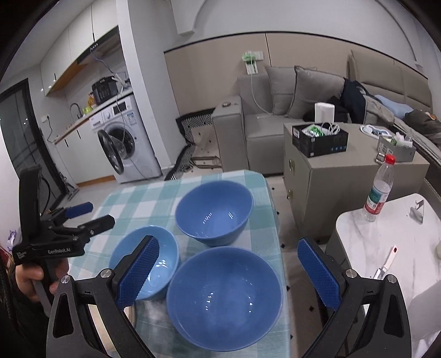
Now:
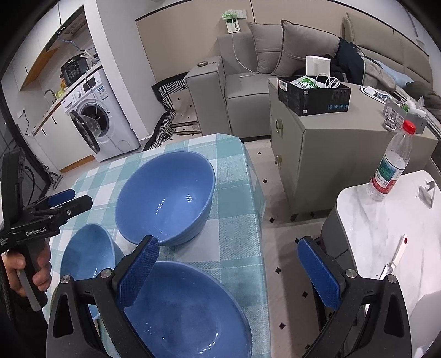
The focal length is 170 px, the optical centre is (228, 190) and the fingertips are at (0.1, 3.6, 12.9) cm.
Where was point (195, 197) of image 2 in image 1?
[235, 214]
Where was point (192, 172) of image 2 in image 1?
[233, 196]
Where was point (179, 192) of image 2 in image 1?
[219, 212]
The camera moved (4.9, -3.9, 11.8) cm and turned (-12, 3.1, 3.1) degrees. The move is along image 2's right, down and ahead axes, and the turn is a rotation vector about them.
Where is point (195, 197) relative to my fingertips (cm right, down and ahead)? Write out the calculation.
Match in image 1: (235, 214)
Lens distortion: small
With the camera's turn undone = (235, 214) rotated by (12, -3.1, -3.1) degrees = (226, 178)
Disparity in x = 226 - 195 = 31 px
Pixels from centre = 226 - 228 = -2 px
Depth = (focal length * move right - pixels from centre * move ahead) / disparity = (170 * 4.9 - (-2) * 11.8) / 31 = (833 - (-23.6)) / 31 = 856.6 / 31 = 27.6 cm
Right of the camera = (x - centre x) * depth / focal length = (195 - 228) * 27.6 / 170 = -5.4 cm
Down from the camera = (y - centre y) * depth / focal length = (197 - 190) * 27.6 / 170 = 1.1 cm
From the fingertips = (right, down, depth) - fingertips = (-5.4, 1.1, 27.6) - (0.1, 3.6, 12.9) = (-5.5, -2.5, 14.7) cm
Would the fingertips close on that exact spot? no
